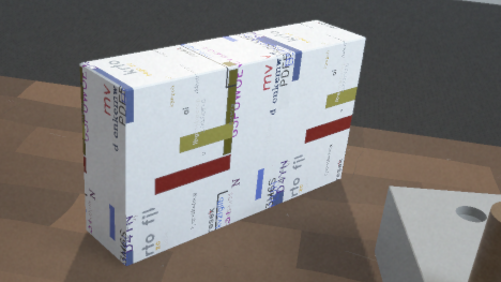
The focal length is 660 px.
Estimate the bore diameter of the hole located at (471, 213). 1.6 cm.
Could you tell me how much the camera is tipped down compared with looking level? 26°.
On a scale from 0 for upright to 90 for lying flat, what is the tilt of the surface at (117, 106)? 0°.
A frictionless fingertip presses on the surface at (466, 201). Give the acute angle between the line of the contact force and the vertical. 1°.
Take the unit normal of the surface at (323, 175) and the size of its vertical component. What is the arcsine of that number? 0°.
